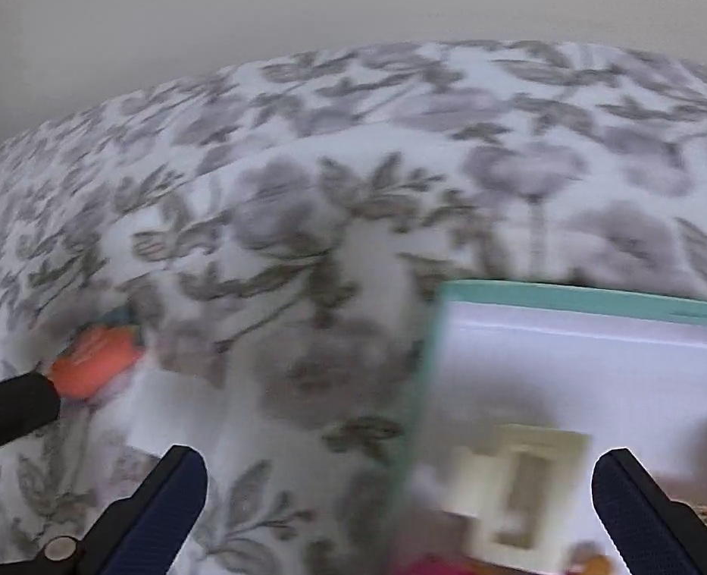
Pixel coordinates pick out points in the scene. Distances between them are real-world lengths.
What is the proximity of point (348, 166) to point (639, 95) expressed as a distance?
20.6cm

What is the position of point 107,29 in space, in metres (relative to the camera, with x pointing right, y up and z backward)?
(-0.301, 0.311, -0.442)

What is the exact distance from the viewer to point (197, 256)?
287 millimetres

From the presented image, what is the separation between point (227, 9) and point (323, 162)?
0.238m

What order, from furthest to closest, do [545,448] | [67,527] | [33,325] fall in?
1. [33,325]
2. [67,527]
3. [545,448]

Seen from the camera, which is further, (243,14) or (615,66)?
(243,14)

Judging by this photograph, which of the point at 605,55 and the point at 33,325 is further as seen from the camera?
the point at 33,325

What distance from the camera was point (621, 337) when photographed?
17.9cm

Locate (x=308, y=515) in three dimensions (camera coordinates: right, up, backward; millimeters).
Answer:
(-21, -98, -184)

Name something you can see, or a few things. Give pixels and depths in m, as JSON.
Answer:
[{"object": "green tray", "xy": [653, 303], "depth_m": 0.160}]

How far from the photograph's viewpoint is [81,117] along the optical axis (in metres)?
0.521

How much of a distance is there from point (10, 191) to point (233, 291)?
1.549ft

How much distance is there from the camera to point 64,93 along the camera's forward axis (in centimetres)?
54.2

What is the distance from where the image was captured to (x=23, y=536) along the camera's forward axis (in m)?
0.217

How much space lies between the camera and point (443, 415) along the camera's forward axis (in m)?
0.188

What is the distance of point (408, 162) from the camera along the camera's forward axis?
0.901 feet

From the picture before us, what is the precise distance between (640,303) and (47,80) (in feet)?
2.462

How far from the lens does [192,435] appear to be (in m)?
0.204
